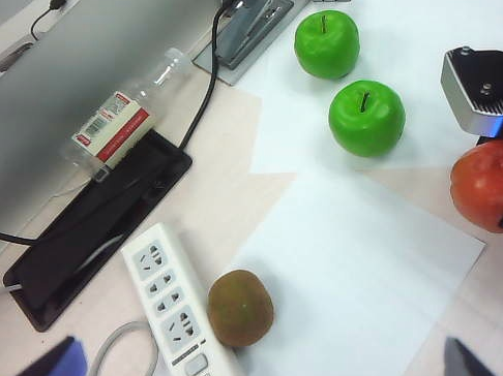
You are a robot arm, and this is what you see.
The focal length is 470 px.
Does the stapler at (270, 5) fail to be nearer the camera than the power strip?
yes
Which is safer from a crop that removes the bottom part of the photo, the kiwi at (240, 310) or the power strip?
the kiwi
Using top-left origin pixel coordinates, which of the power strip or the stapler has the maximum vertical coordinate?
the power strip
